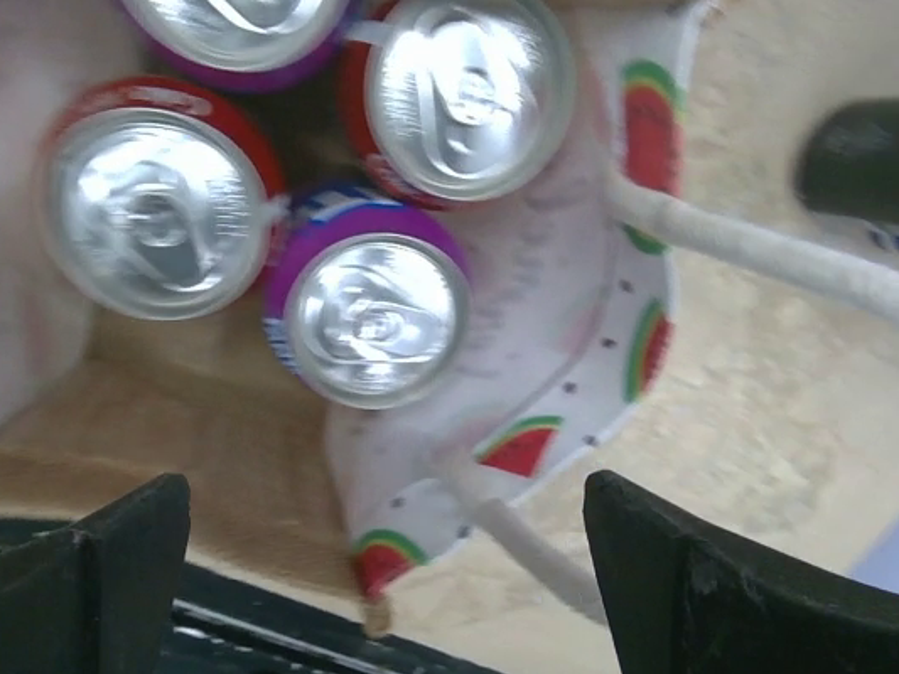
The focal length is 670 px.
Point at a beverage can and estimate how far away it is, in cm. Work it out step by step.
Position in the image: (161, 189)
Edge pixels: (37, 198), (284, 198)
Size in pixels = 284 - 37 = 247 px
Physical size ≈ 6.1 cm
Depth = focal length · physical size / size in pixels = 670 · 6.1 / 247 = 16.5 cm
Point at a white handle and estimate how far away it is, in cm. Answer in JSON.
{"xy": [849, 278], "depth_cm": 13.1}
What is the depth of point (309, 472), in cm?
26.3
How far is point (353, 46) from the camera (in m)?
0.17
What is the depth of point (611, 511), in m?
0.13
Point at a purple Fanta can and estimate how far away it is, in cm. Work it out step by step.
Position in the image: (366, 310)
Edge pixels: (329, 398), (406, 204)
Size in pixels = √((406 - 329)² + (398 - 204)²) = 209 px
Physical size ≈ 6.1 cm
Depth = focal length · physical size / size in pixels = 670 · 6.1 / 209 = 19.6 cm
